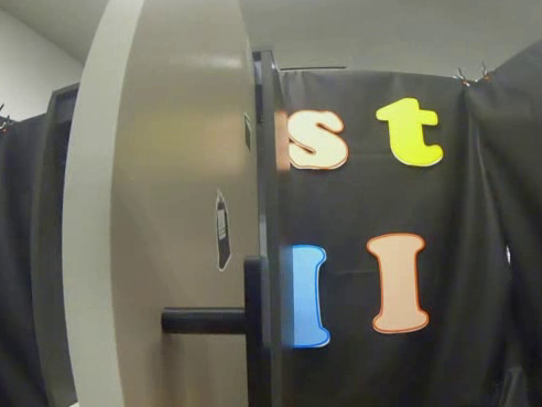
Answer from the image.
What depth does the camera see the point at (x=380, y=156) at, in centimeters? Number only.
86.4

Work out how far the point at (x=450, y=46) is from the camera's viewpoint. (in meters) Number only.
1.268

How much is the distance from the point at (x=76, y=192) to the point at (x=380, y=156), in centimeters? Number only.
85.2

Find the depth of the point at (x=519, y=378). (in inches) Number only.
23.8

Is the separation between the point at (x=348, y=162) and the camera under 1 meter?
yep

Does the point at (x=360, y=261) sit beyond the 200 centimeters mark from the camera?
nope

